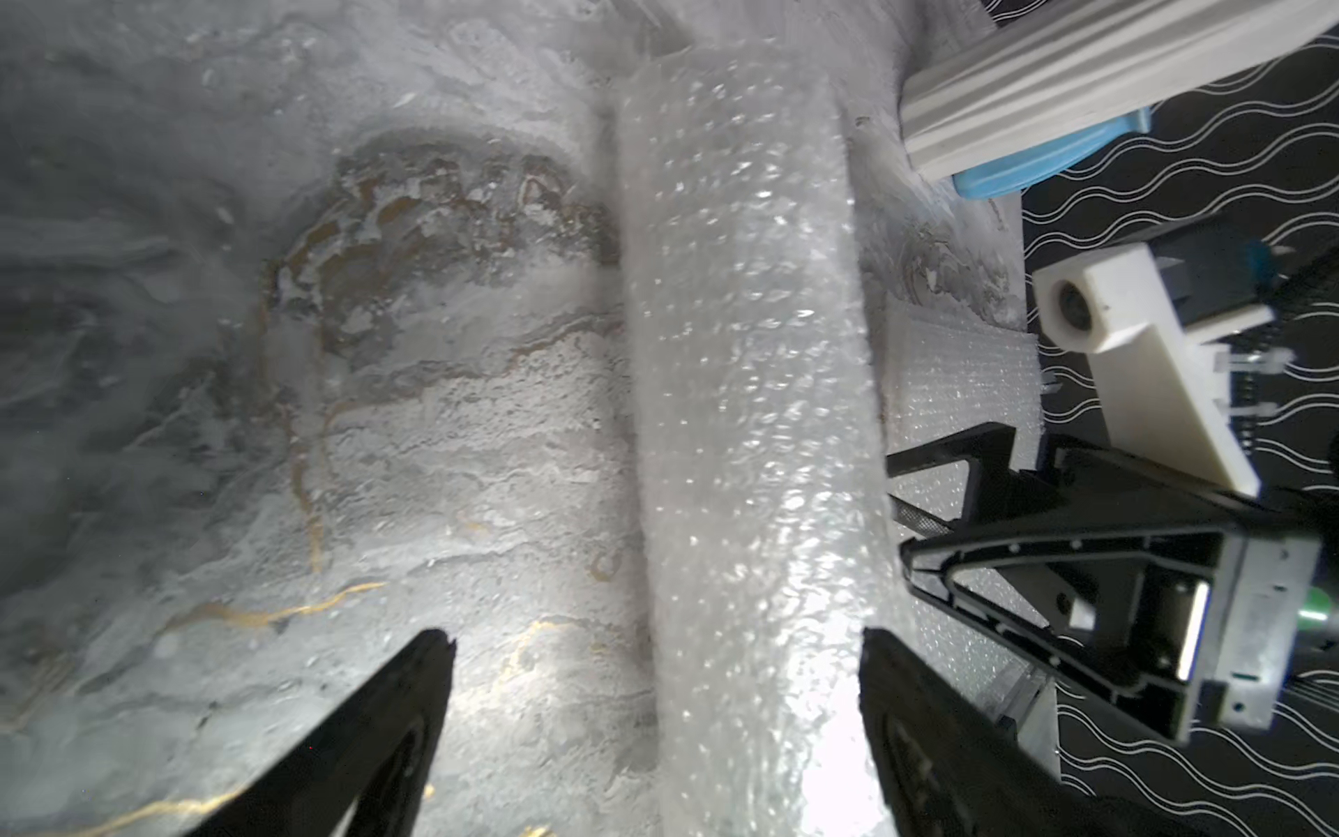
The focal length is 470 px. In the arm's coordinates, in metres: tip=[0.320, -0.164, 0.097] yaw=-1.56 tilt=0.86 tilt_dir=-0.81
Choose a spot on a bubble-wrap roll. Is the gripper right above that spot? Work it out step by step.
Bubble-wrap roll: at (760, 463)
Going straight down, the gripper lands at: (500, 573)
Offset right in the picture ≈ 0.050 m
Offset up in the picture ≈ 0.035 m
Picture right, in the arm's axes = (cos(yaw), sin(yaw)) = (cos(-1.56), sin(-1.56)) = (0.011, -1.000)
Picture up, in the arm's axes = (-sin(yaw), cos(yaw)) = (1.000, 0.011)
Move = offset right · picture right + offset up · picture up = 0.050 · (0.011, -1.000) + 0.035 · (1.000, 0.011) = (0.036, -0.050) m
Goal = tip + move = (0.320, -0.164) + (0.036, -0.050) = (0.356, -0.214) m
Distance to move = √(0.036² + (-0.050)²) = 0.062 m
Lined up (within 0.02 m)? 0.062 ≥ 0.02, so no
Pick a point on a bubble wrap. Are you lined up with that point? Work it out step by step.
Bubble wrap: at (959, 367)
Going straight down, the gripper lands at: (500, 573)
Offset right in the picture ≈ 0.422 m
Offset up in the picture ≈ 0.100 m
Picture right, in the arm's axes = (cos(yaw), sin(yaw)) = (cos(-1.56), sin(-1.56)) = (0.011, -1.000)
Picture up, in the arm's axes = (-sin(yaw), cos(yaw)) = (1.000, 0.011)
Move = offset right · picture right + offset up · picture up = 0.422 · (0.011, -1.000) + 0.100 · (1.000, 0.011) = (0.105, -0.421) m
Goal = tip + move = (0.320, -0.164) + (0.105, -0.421) = (0.425, -0.585) m
Distance to move = √(0.105² + (-0.421)²) = 0.434 m
Lined up (within 0.02 m)? 0.434 ≥ 0.02, so no
